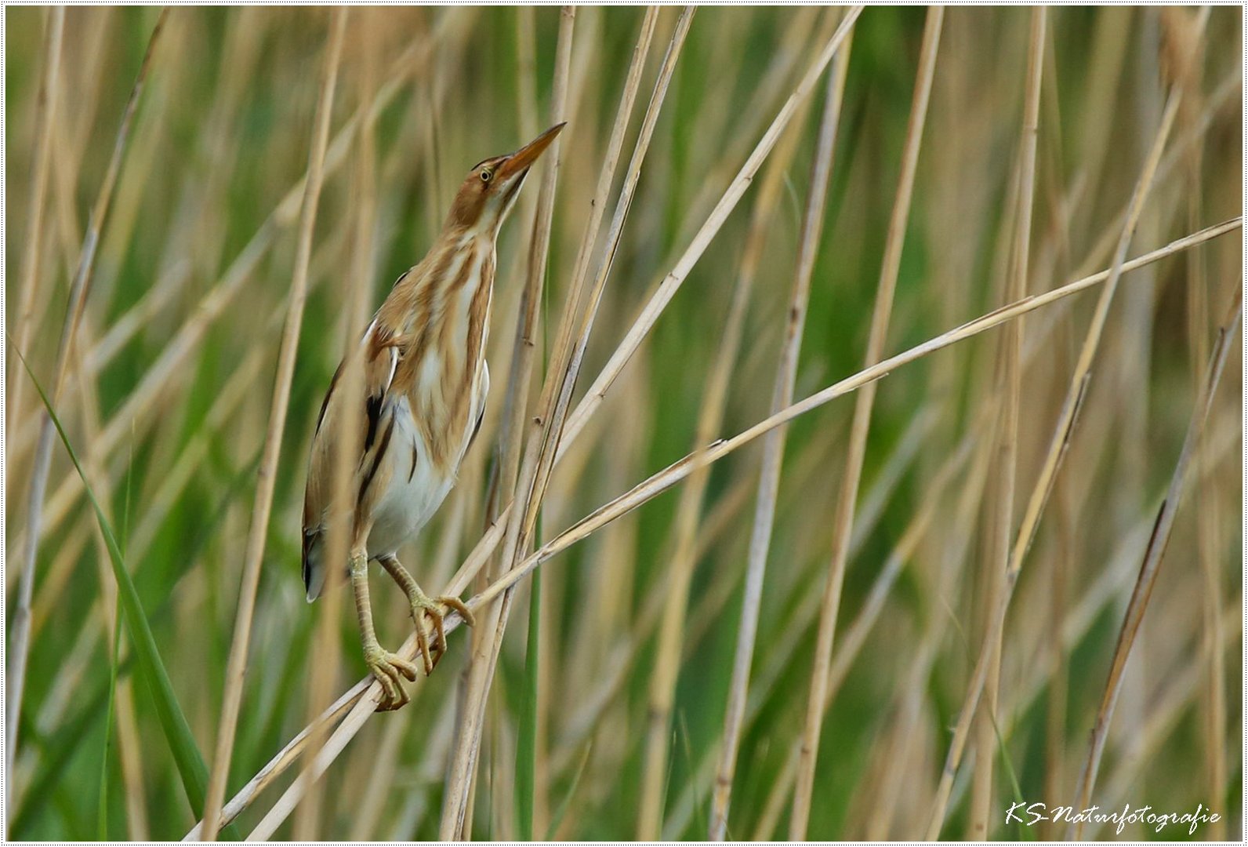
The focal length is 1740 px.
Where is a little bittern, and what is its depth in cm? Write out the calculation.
Position in the image: (413, 408)
Edge pixels: (383, 703), (488, 159)
Apparent size = √((488 - 383)² + (703 - 159)²) = 554 px
True size ≈ 26.0 cm
Depth = focal length · true size / apparent size = 1740 · 26.0 / 554 = 81.7 cm
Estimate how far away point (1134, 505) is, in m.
1.01
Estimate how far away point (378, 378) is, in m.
0.81
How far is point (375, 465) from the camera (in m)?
0.82
